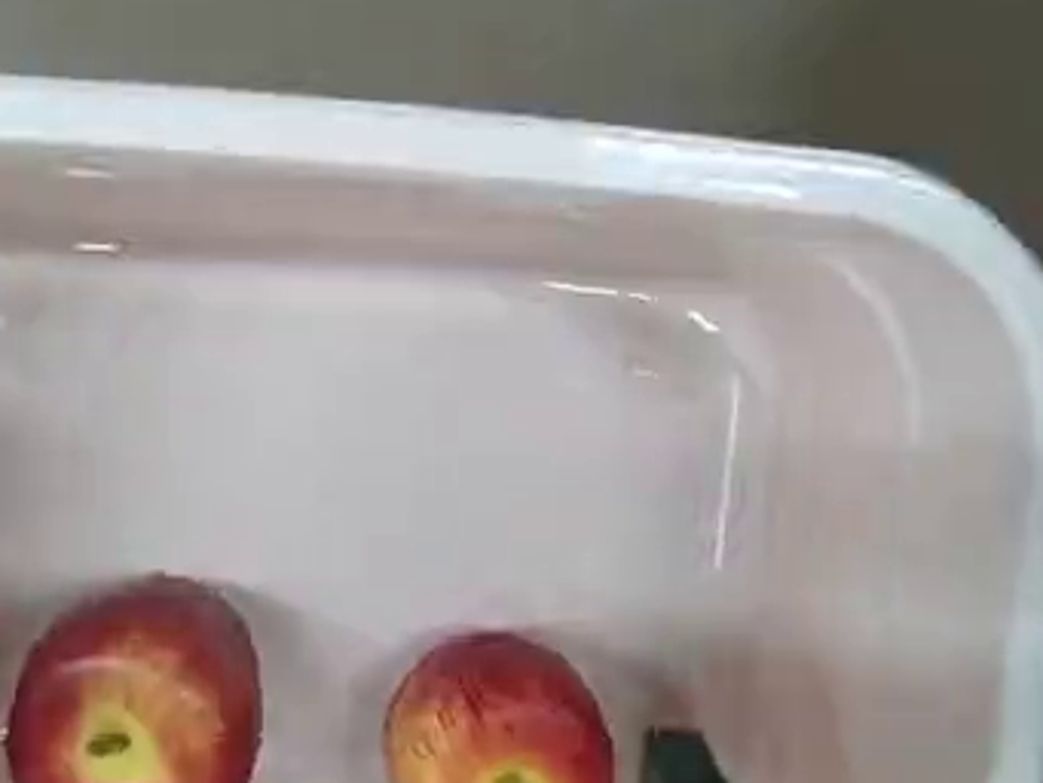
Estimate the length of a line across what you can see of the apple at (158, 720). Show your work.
Physical size ≈ 6.9 cm
Edges: (20, 681), (256, 749)
Size in pixels = √((256 - 20)² + (749 - 681)²) = 246 px
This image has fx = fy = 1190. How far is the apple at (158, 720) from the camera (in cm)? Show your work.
Depth = focal length × physical size / size in pixels = 1190 × 6.9 / 246 = 33.4 cm
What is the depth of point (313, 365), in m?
0.381
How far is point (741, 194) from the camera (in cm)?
23.4
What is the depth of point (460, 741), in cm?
34.5
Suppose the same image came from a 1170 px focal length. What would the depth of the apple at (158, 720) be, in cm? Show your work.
Depth = focal length × physical size / size in pixels = 1170 × 6.9 / 246 = 32.8 cm
